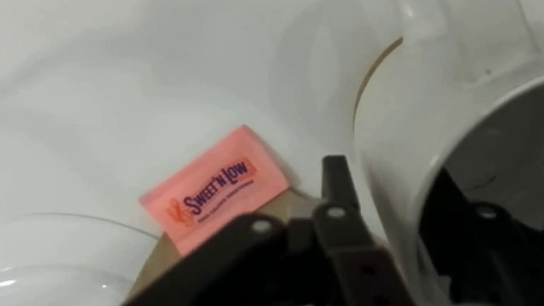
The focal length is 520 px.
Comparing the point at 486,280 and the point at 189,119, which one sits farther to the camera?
the point at 189,119

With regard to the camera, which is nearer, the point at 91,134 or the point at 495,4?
the point at 495,4

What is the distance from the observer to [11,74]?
21.9 cm

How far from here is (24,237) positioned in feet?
0.81

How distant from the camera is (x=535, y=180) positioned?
20.8 cm

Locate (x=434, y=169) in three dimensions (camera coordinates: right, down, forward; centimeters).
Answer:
(3.9, 0.4, 12.2)

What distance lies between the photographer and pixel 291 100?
22.6 cm

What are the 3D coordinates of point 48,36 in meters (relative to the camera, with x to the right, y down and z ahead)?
(-0.092, -0.048, 0.214)

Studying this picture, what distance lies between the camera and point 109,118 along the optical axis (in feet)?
0.74

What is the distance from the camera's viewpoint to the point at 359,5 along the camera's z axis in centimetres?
21.2

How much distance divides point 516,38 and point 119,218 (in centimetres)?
18.9

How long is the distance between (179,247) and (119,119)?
6.6 cm

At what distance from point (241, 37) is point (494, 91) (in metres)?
0.12

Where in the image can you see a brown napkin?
[157, 262]

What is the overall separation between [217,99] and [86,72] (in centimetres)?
5.6

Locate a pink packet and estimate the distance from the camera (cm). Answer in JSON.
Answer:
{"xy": [218, 189], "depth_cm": 23.7}

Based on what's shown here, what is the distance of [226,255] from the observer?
0.359 feet

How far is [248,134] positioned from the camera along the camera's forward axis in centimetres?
23.0

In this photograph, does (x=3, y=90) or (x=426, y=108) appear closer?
(x=426, y=108)
